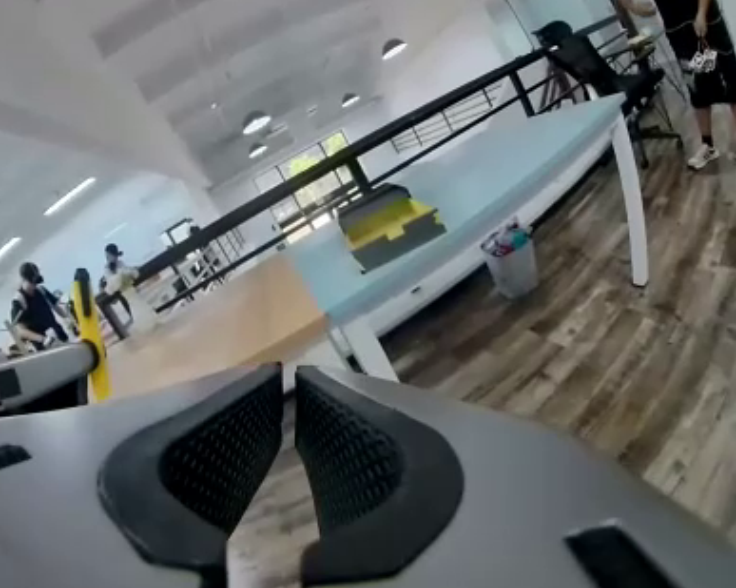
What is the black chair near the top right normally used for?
It is normally used for sitting on, such as when working at a desk.
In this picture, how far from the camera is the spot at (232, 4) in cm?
218.4
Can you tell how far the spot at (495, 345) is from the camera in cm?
128.0
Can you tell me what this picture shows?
A tilted view past a gripper's two black textured fingers shows a bright indoor workspace with a light blue and tan tabletop, an open black and yellow box, a waste bin on a wood-look floor, and a few people in the background.
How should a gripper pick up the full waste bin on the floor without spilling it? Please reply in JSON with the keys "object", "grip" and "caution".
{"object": "waste bin", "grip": "hold the rim firmly and lift straight up", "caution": "keep it upright and move slowly so the contents don't fall out"}
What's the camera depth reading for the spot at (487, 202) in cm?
58.9
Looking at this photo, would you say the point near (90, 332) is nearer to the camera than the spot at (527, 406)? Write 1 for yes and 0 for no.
1
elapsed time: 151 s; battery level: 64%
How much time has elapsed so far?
The elapsed time is 151 seconds.
